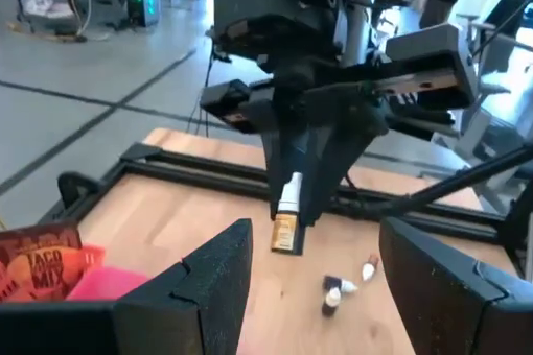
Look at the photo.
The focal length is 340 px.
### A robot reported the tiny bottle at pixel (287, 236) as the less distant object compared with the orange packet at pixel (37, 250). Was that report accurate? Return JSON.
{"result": "yes"}

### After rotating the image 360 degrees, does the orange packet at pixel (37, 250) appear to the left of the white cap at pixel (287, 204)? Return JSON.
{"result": "yes"}

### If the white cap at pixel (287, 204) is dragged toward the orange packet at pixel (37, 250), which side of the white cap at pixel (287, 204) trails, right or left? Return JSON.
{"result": "right"}

